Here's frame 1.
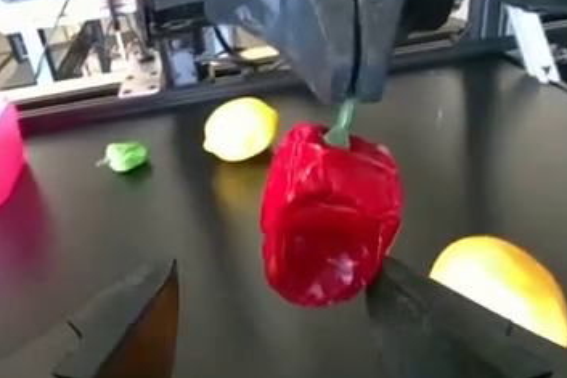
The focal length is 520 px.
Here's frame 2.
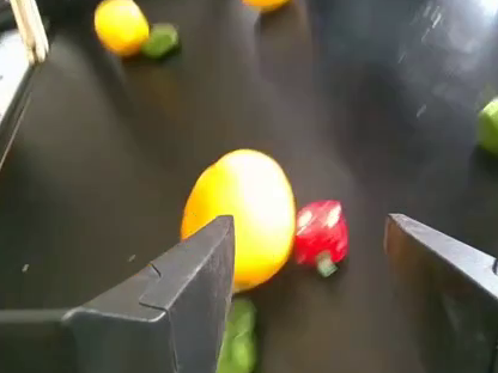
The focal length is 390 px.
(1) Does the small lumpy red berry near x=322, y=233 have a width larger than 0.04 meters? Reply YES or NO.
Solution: NO
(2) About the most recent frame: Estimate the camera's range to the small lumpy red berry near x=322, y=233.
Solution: approx. 0.201 meters
